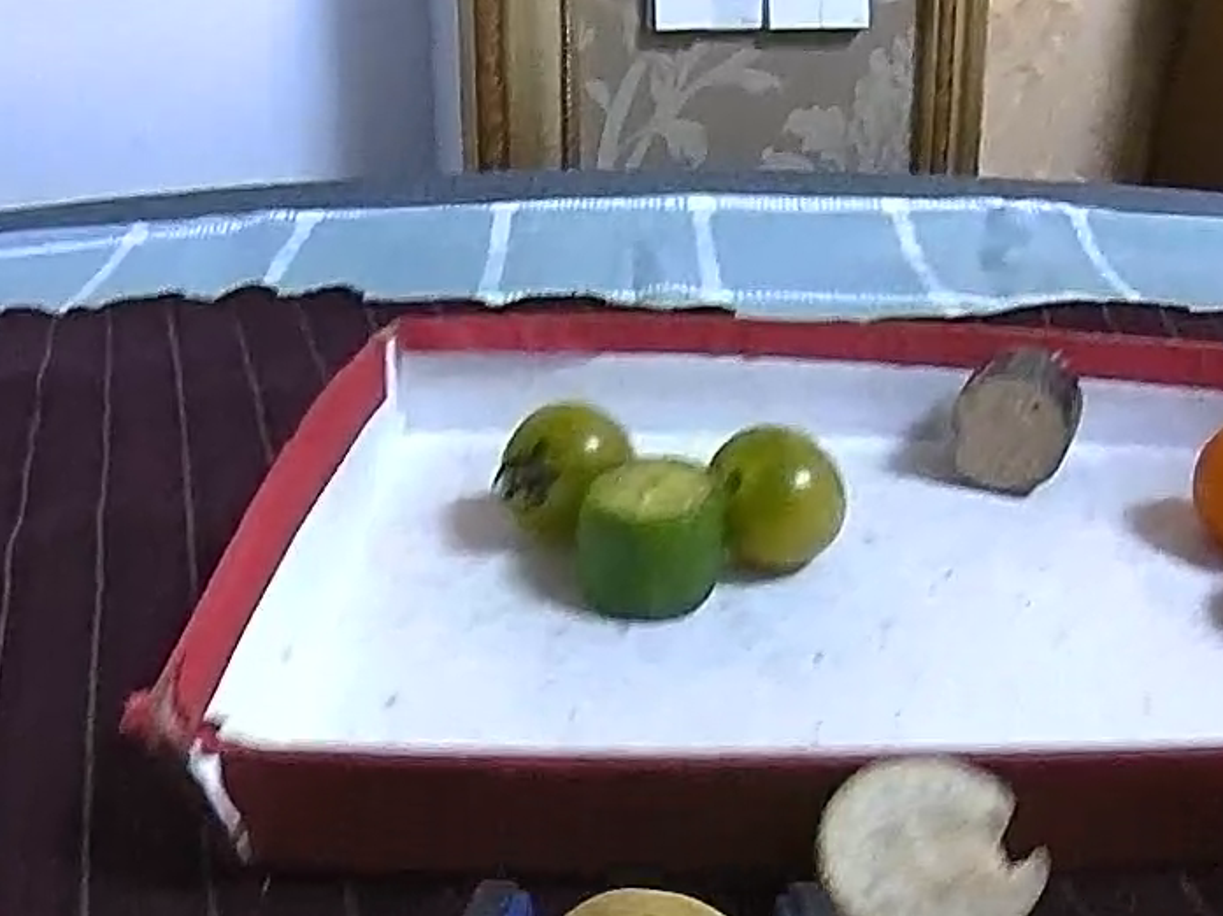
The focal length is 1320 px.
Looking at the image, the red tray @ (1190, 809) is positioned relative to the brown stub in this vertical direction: down.
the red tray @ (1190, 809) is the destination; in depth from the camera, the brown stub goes closer
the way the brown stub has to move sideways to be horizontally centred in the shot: left.
